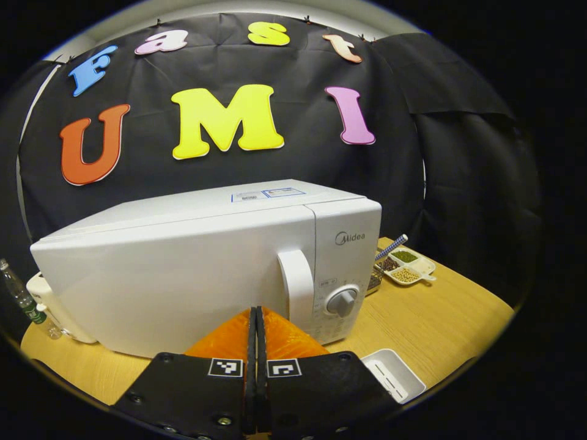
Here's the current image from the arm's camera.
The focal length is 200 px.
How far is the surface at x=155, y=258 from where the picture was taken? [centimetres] The camera is 11.2 cm from the surface at x=155, y=258.
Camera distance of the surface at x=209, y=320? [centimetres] About 14.1 cm from the camera.
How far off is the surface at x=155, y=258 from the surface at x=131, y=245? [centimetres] I'd say 2.1 cm.
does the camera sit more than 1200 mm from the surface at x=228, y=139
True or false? False
